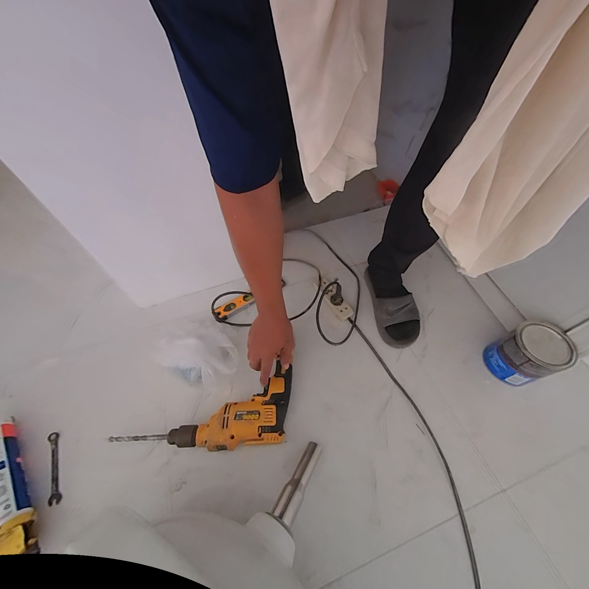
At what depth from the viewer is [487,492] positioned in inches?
19.12

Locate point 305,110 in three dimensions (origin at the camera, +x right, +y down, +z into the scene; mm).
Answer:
(8, -134, 186)

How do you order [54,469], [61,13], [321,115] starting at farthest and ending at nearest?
[54,469], [61,13], [321,115]

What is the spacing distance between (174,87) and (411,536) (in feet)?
3.340

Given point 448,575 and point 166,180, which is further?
point 166,180

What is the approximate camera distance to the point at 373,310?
70.6cm

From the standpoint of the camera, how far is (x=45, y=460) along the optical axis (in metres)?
0.551

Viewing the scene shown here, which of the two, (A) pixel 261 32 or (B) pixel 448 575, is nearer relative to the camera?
(A) pixel 261 32

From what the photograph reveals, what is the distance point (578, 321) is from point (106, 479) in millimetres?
1018

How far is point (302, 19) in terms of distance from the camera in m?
0.142

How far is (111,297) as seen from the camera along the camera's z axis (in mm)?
791

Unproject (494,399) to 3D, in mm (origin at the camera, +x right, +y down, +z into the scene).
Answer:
(465, 243, 595)

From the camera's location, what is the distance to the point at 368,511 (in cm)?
48.4

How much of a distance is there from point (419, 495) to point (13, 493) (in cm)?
77.4

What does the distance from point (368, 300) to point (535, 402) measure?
1.435 ft

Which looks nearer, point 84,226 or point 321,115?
point 321,115

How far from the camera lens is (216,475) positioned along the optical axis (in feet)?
1.720

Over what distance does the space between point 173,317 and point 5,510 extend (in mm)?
454

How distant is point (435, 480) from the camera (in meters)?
0.496

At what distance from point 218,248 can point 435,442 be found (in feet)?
2.454

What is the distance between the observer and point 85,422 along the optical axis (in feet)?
1.992

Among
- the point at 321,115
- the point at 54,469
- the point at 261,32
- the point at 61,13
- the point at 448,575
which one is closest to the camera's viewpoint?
the point at 321,115

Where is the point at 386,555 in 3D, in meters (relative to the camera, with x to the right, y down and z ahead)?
(0.161, 0.457, 0.449)
